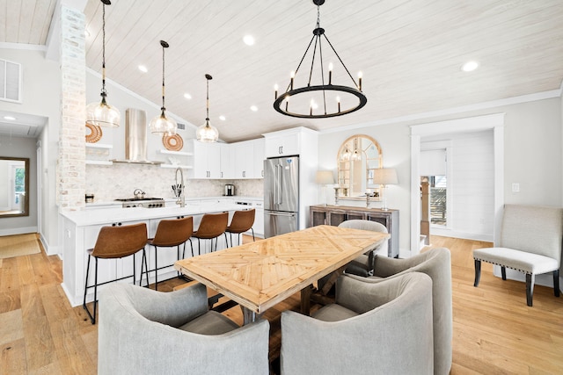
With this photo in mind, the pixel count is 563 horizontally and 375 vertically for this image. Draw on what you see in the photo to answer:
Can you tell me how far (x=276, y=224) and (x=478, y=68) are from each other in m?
4.05

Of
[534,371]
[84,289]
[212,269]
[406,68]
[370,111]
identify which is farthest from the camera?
[370,111]

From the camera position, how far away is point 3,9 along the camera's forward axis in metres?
3.23

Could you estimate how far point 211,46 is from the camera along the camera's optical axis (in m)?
3.58

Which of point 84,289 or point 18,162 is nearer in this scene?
point 84,289

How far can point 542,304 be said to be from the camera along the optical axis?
2617 millimetres

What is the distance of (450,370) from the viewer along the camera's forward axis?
173 cm

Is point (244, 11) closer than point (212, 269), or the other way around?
point (212, 269)

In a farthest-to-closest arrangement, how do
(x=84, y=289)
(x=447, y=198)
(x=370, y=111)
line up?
(x=447, y=198)
(x=370, y=111)
(x=84, y=289)

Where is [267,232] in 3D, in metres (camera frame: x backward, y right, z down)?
(-5.47, -0.30, 1.00)

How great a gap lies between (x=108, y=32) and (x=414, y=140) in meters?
5.20

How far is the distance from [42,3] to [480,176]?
7.99 m

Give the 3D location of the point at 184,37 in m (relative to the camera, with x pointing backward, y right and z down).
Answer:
(-3.54, -1.40, -2.16)

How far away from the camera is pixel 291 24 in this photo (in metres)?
2.88

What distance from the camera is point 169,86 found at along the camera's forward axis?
16.4 feet

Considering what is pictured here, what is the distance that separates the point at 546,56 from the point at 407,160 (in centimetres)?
196

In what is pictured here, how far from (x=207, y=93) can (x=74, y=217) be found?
317cm

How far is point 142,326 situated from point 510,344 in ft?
8.84

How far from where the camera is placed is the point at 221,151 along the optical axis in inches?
263

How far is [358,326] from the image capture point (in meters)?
1.01

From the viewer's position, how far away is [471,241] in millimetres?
5211

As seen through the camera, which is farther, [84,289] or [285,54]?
[285,54]

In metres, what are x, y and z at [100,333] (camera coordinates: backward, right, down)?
(-1.03, -0.76, 0.61)
